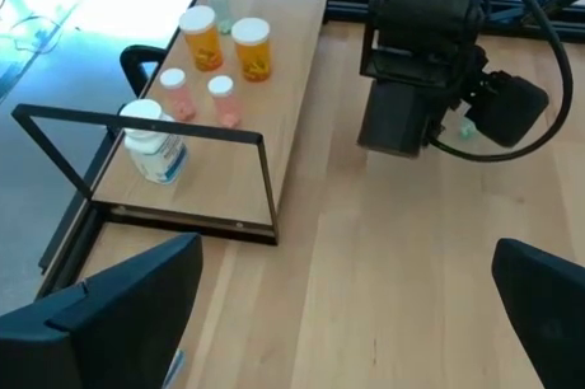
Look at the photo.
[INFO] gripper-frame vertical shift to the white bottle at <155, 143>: down by 41 mm
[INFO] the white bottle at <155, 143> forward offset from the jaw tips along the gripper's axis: 286 mm
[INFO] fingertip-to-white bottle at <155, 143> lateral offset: left by 160 mm
